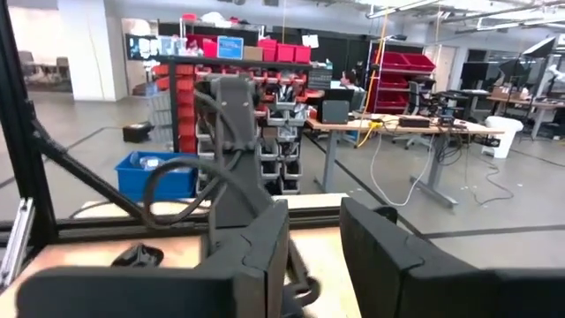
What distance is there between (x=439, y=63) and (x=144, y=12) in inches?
205.18

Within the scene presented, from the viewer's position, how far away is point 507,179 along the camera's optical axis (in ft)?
11.539

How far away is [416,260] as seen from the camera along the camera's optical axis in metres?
0.062

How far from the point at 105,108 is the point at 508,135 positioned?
6.615 m

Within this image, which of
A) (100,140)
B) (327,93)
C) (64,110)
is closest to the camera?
(327,93)

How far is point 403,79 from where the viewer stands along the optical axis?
5032 mm

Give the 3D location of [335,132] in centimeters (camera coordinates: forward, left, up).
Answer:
(255.4, -46.6, 25.8)

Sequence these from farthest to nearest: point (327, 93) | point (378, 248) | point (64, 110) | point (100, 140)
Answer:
point (64, 110) > point (100, 140) > point (327, 93) > point (378, 248)

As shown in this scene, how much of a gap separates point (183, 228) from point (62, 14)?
19.143 ft

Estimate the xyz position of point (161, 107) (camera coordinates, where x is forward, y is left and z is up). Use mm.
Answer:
(2682, 1151, 504)

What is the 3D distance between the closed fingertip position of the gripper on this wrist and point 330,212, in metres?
0.671

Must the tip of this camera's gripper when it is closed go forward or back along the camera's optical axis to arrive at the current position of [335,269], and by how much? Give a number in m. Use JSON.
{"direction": "forward", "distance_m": 0.461}

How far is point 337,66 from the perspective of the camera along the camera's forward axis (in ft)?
16.244

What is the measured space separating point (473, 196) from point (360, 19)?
134.73 inches

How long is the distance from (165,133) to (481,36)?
18.583 ft

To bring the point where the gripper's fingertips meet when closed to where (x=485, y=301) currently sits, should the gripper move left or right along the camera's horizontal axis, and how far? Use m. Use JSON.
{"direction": "right", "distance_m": 0.017}

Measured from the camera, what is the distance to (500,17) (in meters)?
4.956

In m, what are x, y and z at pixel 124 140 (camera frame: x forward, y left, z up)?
(3.729, 2.077, 0.264)

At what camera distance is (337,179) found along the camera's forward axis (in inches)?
127.07

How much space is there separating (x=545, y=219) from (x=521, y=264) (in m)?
1.008

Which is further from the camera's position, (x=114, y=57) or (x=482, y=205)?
(x=114, y=57)

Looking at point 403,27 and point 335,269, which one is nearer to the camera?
point 335,269

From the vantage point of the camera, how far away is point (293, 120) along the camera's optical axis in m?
2.237

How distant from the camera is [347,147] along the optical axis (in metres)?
4.454

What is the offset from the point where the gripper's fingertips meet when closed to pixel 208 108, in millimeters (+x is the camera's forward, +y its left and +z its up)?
(203, 92, 76)

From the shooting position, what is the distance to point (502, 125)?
413.0 centimetres

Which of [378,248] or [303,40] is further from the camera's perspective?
[303,40]
